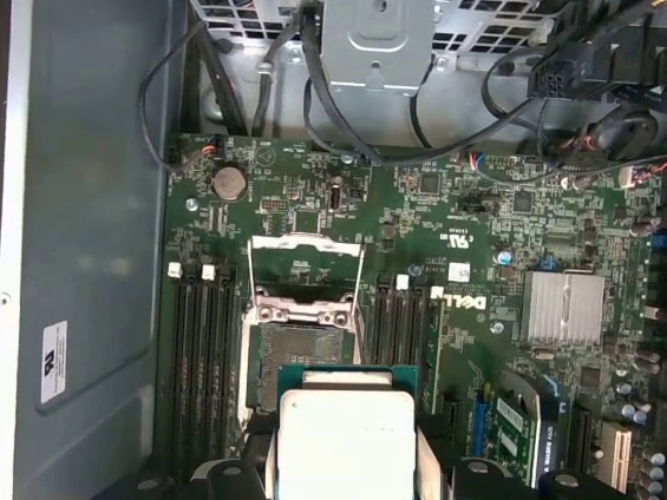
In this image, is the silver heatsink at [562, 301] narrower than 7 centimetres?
Yes.

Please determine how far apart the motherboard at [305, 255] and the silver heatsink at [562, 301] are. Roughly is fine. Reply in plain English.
Roughly 16 centimetres in a straight line.

